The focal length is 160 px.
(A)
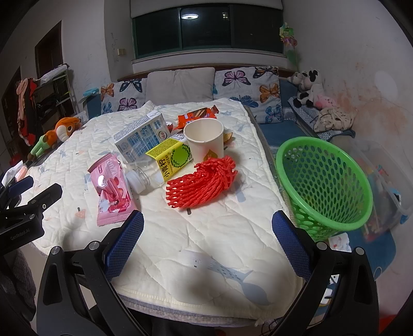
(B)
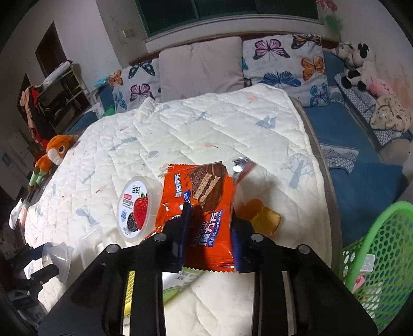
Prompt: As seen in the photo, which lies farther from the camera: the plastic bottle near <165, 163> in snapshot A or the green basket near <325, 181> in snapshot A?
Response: The green basket is further.

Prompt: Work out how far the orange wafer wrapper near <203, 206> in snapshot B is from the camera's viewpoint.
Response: Close to 4.7 inches.

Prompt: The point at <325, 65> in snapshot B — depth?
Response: I'd estimate 26.0 inches.

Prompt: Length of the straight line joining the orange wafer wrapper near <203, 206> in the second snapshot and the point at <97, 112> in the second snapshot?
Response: About 72.5 inches.

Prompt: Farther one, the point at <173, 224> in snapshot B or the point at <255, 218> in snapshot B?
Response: the point at <255, 218> in snapshot B

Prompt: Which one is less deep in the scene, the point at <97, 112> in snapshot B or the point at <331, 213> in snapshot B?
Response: Looks like the point at <331, 213> in snapshot B.

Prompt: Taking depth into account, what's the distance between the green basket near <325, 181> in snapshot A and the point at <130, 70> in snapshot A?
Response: Just about 92.9 inches.

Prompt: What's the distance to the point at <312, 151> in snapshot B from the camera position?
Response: 8.6 inches or so.

